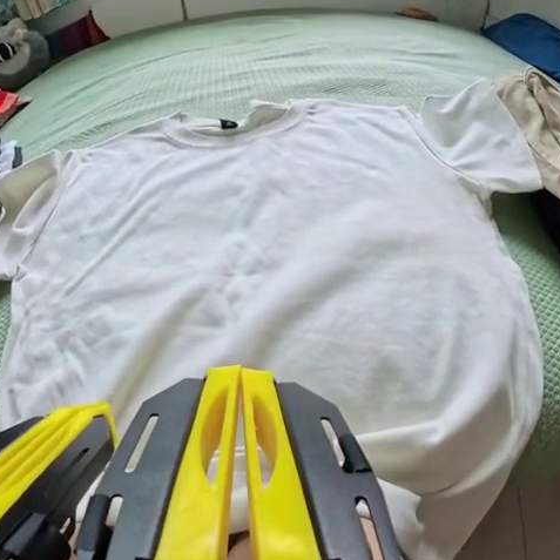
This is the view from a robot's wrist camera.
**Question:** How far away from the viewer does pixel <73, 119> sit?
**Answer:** It's roughly 58 centimeters from the lens.

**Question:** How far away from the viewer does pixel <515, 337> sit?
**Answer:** It's roughly 22 centimeters from the lens.

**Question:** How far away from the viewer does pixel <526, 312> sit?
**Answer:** It's roughly 24 centimeters from the lens.

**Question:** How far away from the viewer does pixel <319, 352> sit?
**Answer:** It's roughly 23 centimeters from the lens.

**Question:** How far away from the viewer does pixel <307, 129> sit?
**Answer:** It's roughly 42 centimeters from the lens.

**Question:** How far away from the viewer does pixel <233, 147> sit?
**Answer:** It's roughly 41 centimeters from the lens.

